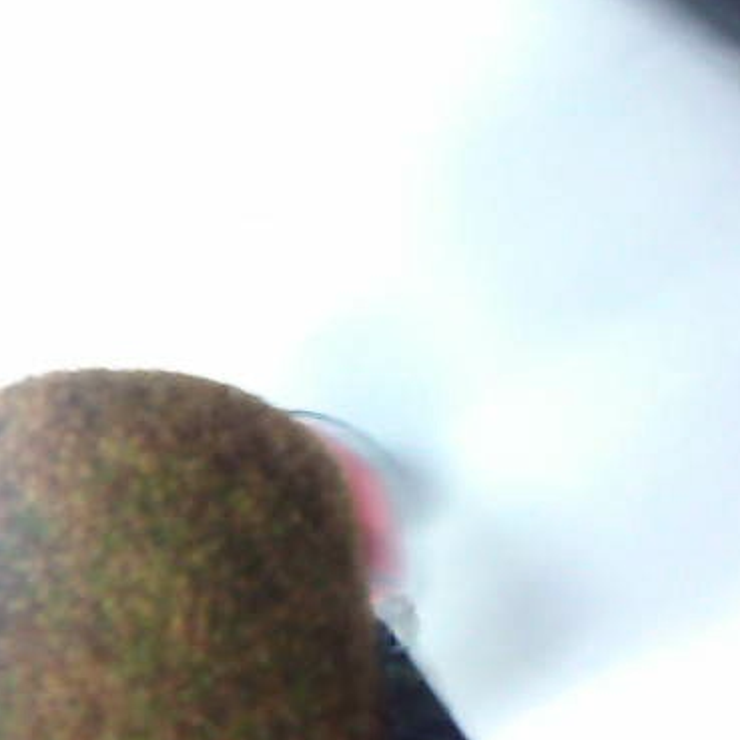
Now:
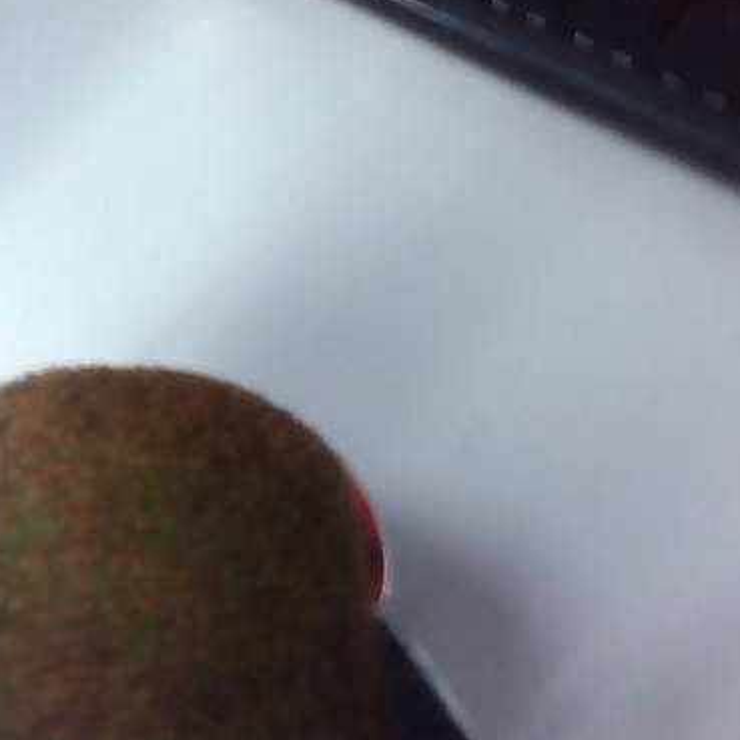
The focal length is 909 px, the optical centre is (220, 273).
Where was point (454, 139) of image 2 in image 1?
[579, 71]
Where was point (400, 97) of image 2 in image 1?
[527, 7]
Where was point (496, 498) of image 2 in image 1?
[532, 481]
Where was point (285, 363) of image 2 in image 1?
[348, 306]
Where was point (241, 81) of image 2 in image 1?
out of view
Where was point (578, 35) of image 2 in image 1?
out of view
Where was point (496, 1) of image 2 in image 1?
out of view
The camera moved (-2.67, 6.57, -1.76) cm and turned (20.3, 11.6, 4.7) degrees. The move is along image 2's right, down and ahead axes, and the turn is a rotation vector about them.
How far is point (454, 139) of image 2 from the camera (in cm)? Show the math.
Same point in image 1: (579, 71)
Lens distortion: small
With the camera's turn undone = (579, 71) rotated by (-20.3, -11.6, -4.7) degrees = (370, 380)
Shift in y = 380 - 139 = 241 px
Pixels from centre = 380 - 273 = 107 px
Depth = (focal length · move down - pixels from centre · move ahead) / shift = (909 · 6.57 - 107 · (-1.76)) / 241 = (5972.13 - (-188.32)) / 241 = 6160.45 / 241 = 25.6 cm
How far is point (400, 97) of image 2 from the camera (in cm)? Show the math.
Same point in image 1: (527, 7)
Lens distortion: small
With the camera's turn undone = (527, 7) rotated by (-20.3, -11.6, -4.7) degrees = (315, 326)
Shift in y = 326 - 97 = 229 px
Pixels from centre = 326 - 273 = 53 px
Depth = (focal length · move down - pixels from centre · move ahead) / shift = (909 · 6.57 - 53 · (-1.76)) / 229 = (5972.13 - (-93.28)) / 229 = 6065.41 / 229 = 26.5 cm
